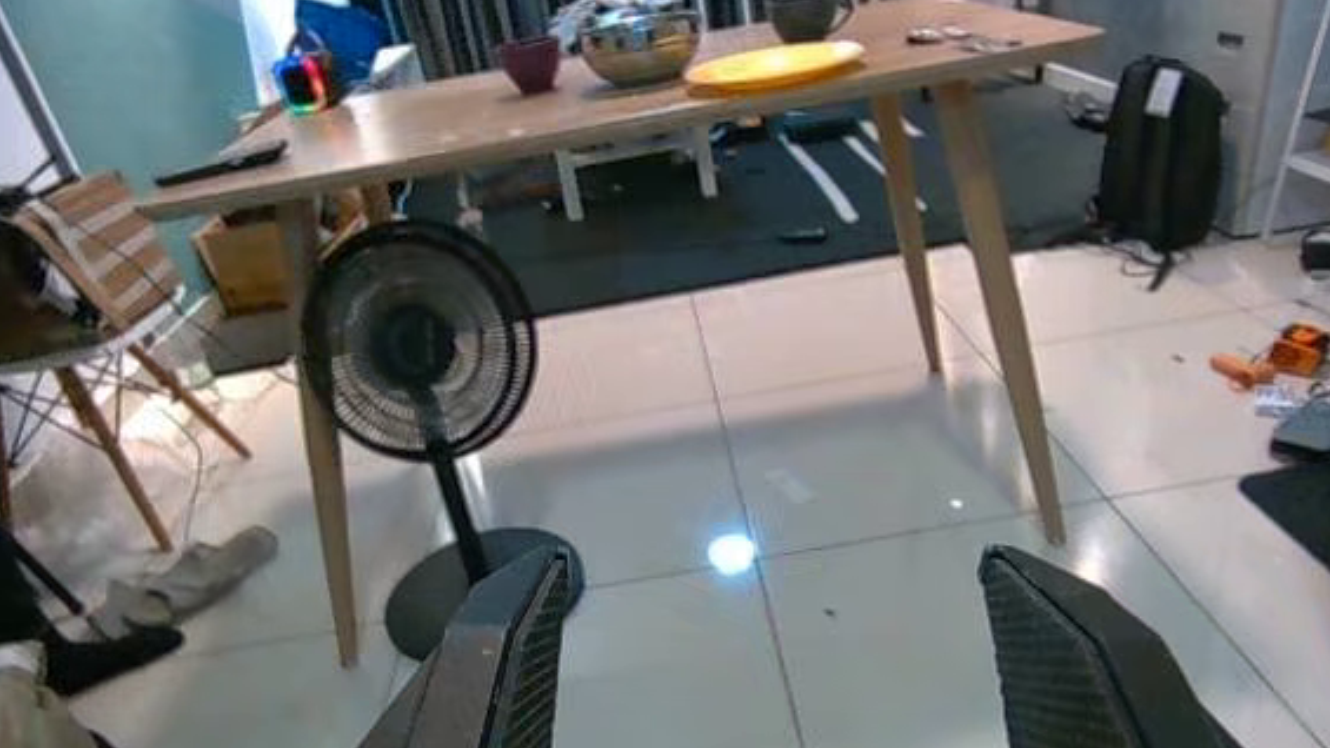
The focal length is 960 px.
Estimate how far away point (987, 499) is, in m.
1.507
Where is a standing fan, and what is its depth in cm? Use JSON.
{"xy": [420, 349], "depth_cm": 126.5}
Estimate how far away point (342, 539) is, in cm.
134.0
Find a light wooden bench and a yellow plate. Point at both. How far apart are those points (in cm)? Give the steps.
Light wooden bench: pixel (622, 99), depth ≈ 113.7 cm
Yellow plate: pixel (775, 67), depth ≈ 107.1 cm
Difference in the image plane ≈ 17.6 cm
Depth difference = 113.7 - 107.1 = 6.6 cm
Straight-line distance = sqrt(difference in the image plane^2 + depth difference^2) = sqrt(17.6^2 + 6.6^2) = 18.8 cm
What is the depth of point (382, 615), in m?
1.486
